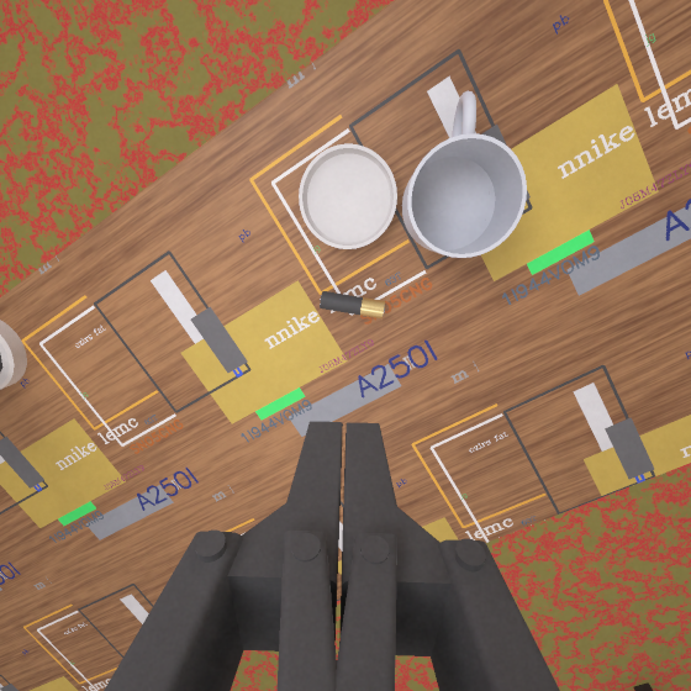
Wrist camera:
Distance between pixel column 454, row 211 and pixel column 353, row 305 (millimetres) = 131 mm
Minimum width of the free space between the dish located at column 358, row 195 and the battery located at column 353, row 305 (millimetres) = 45 mm
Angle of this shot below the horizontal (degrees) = 73 deg
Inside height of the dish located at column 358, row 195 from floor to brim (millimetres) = 11 mm
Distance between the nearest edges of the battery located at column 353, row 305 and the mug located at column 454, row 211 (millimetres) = 65 mm
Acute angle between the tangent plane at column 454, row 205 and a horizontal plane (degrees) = 0 deg
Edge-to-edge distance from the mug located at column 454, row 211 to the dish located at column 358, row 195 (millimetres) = 6 mm
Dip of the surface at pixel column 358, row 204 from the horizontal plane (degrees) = 0 deg
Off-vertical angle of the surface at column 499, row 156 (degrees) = 0 deg
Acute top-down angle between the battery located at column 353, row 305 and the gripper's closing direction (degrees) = 7 deg
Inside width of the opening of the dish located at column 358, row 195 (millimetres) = 86 mm
